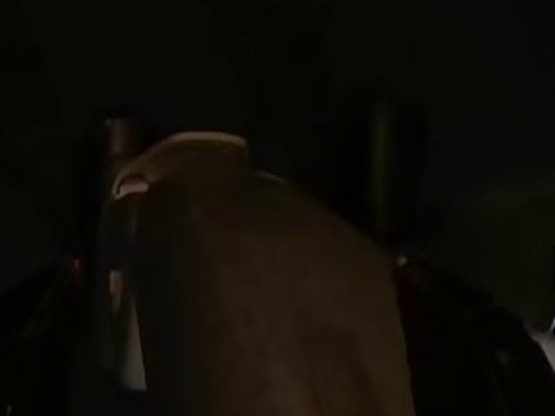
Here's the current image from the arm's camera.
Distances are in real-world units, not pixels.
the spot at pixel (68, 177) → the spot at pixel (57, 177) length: 0.9 cm
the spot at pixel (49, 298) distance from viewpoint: 9.2 cm
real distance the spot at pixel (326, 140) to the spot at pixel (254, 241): 47.9 cm
